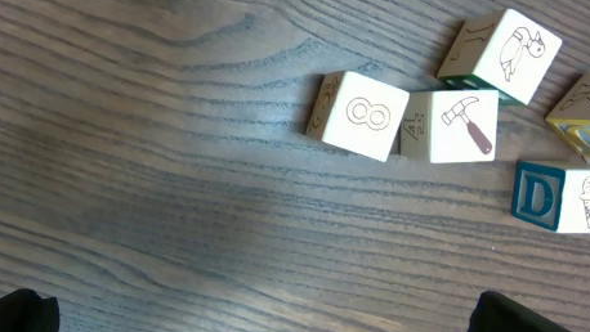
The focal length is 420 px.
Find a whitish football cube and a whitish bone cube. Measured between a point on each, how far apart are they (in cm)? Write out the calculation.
Whitish football cube: pixel (354, 121), depth ≈ 17.1 cm
Whitish bone cube: pixel (567, 193), depth ≈ 18.8 cm
Difference in the image plane ≈ 10.6 cm
Depth difference = 18.8 - 17.1 = 1.7 cm
Total distance = √(difference in the image plane² + depth difference²) = √(10.6² + 1.7²) = 10.7 cm
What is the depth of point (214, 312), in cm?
20.9
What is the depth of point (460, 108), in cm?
17.7
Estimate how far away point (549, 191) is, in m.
0.196
